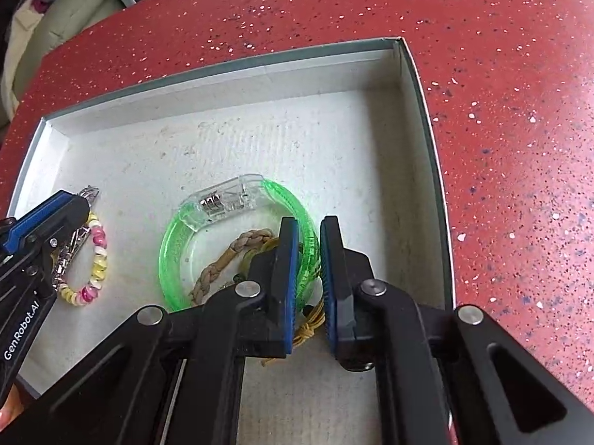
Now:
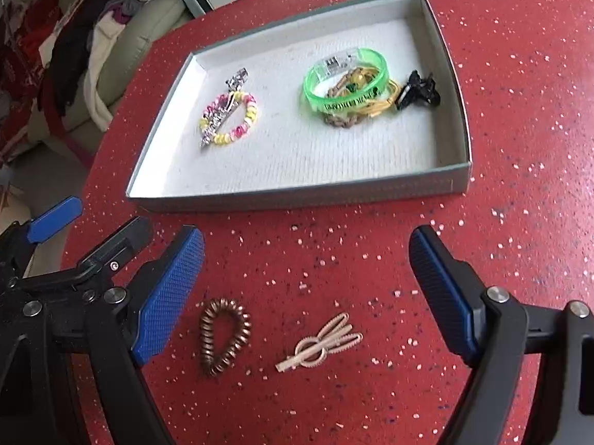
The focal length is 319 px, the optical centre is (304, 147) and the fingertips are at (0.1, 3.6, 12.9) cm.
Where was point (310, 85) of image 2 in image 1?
[173, 245]
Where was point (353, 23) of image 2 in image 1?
[275, 93]
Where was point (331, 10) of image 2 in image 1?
[240, 69]
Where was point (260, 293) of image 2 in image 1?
out of view
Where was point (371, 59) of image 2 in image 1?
[284, 203]
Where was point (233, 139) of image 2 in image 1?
[81, 303]
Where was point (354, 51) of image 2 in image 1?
[257, 184]
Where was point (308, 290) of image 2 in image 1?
out of view
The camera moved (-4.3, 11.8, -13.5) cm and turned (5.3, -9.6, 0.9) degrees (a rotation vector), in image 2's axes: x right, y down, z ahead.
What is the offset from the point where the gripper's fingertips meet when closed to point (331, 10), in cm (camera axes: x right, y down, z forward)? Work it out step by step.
In image 1: (240, 69)
Lens distortion: too large to triangulate
Estimated depth ≈ 31.2 cm
Right of the camera ≈ 2.8 cm
Down from the camera ≈ -14.5 cm
From the fingertips = (right, down, depth) − fingertips = (2.8, -14.5, 31.2) − (0.1, 3.6, 12.9) = (2.7, -18.1, 18.3) cm
Is that point where the fingertips would close? no
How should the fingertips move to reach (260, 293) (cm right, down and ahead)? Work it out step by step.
In image 1: out of view, so can't triangulate
Estimated depth ≈ 20.2 cm
Right of the camera ≈ -3.1 cm
Down from the camera ≈ 10.1 cm
From the fingertips = (right, down, depth) − fingertips = (-3.1, 10.1, 20.2) − (0.1, 3.6, 12.9) = (-3.2, 6.5, 7.3) cm
Is that point where the fingertips would close? no
